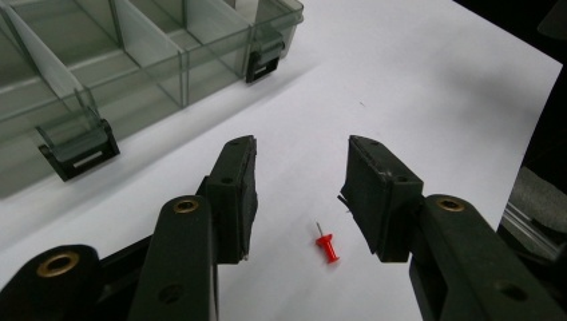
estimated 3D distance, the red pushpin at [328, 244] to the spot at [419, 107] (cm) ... 15.3
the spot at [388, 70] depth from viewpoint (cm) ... 25.4
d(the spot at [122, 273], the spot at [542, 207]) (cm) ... 161.6
